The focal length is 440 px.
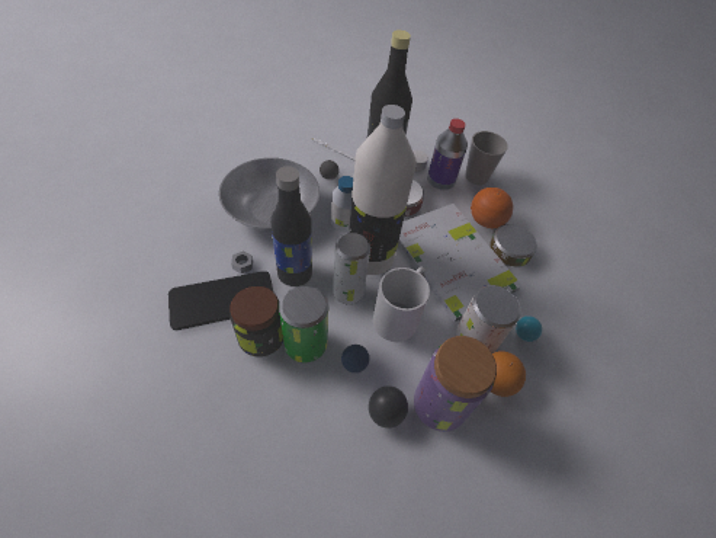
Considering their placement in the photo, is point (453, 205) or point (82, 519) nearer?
point (82, 519)

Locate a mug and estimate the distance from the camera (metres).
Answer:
(403, 295), 0.733 metres

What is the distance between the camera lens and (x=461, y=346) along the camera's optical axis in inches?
21.71

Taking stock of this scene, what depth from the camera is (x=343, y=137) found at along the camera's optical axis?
1000 millimetres

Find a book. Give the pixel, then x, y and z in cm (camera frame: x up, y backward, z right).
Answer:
[453,258], at (2.1, -80.6, 18.0)

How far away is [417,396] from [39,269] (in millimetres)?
632

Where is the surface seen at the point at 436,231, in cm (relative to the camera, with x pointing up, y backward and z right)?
(7.3, -83.9, 15.4)

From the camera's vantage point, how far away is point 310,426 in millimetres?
634

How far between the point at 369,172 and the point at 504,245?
34.3 centimetres

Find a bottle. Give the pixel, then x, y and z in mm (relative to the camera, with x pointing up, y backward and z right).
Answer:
(342, 204), at (116, -781, -26)

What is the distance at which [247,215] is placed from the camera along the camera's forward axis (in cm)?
83.9

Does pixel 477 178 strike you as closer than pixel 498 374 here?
No

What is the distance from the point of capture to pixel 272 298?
634mm

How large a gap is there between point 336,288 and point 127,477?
1.209ft

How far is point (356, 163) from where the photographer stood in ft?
2.021

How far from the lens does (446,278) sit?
778 mm

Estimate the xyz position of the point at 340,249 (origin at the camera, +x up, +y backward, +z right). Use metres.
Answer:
(0.030, -0.648, -0.024)

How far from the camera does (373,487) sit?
1.946 ft

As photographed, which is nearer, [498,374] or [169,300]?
[498,374]

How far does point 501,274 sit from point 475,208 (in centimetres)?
14.0
